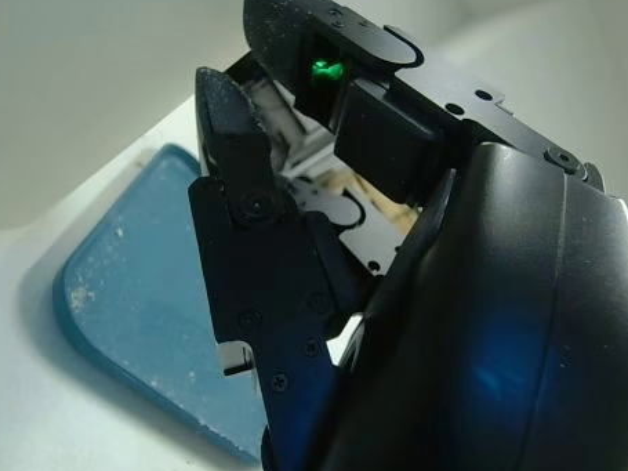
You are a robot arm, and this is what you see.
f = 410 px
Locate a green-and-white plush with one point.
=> I don't see any green-and-white plush in this image.
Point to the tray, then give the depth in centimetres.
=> <142, 286>, 24.9 cm
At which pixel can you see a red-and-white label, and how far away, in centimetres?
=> I don't see a red-and-white label.
